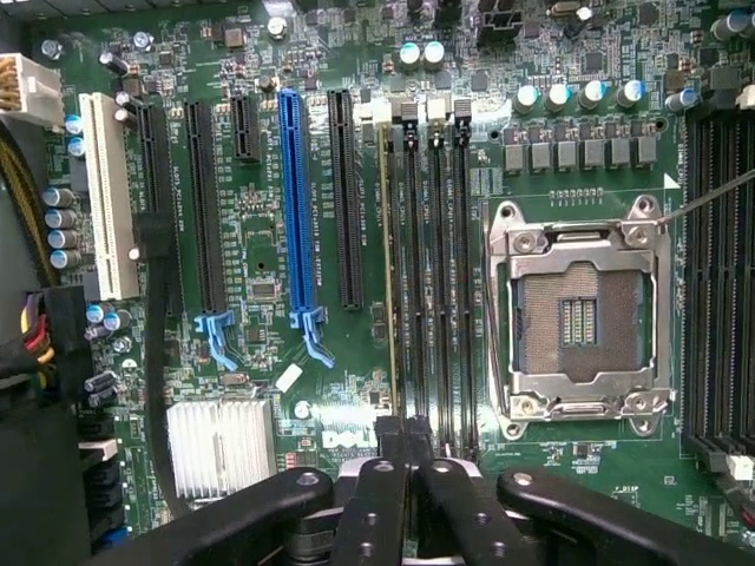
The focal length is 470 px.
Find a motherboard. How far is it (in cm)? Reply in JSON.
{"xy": [413, 195], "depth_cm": 19.8}
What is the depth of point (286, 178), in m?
0.196
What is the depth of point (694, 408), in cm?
19.4
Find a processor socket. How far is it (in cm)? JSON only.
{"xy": [580, 289], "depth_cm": 19.5}
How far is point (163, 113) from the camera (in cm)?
20.1
